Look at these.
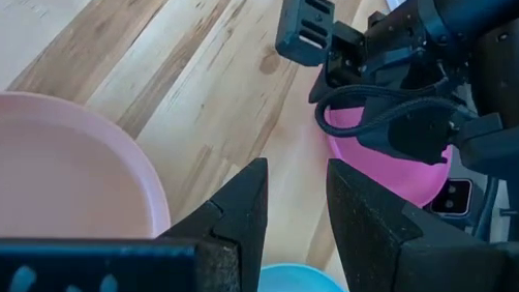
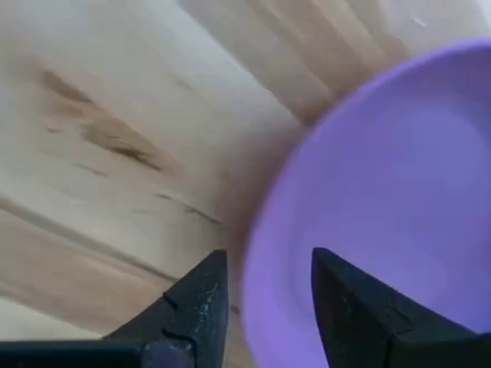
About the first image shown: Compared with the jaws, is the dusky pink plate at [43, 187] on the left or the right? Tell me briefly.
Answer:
From what I can see, left.
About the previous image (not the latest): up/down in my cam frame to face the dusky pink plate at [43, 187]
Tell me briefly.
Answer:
Down, in the camera frame.
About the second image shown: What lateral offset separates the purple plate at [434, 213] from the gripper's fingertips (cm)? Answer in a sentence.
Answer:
It's 9.8 centimetres right.
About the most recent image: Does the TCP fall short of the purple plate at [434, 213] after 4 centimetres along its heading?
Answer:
Yes
